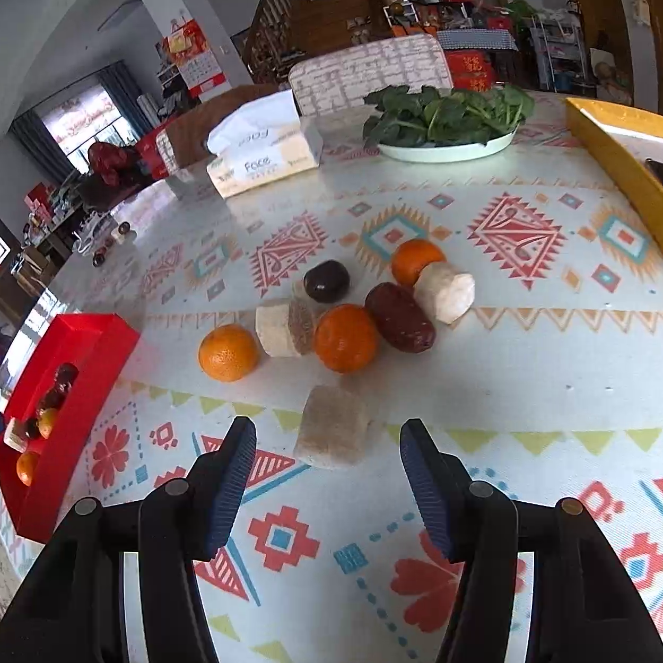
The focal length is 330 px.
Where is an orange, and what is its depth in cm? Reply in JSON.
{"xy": [229, 350], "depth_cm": 17.9}
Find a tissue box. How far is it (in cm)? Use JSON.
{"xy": [270, 154], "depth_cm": 34.2}
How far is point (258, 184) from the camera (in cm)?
37.8
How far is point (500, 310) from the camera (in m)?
0.16
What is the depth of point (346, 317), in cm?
15.7
